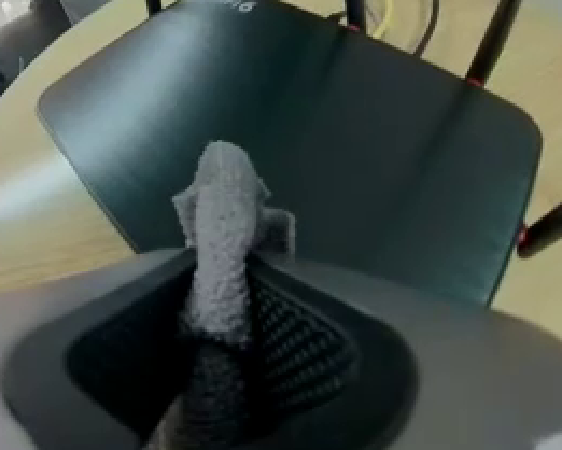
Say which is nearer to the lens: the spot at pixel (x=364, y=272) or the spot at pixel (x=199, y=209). the spot at pixel (x=199, y=209)
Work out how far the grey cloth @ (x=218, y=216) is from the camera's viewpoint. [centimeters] 10.6 cm
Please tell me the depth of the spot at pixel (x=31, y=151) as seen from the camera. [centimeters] 19.1 cm
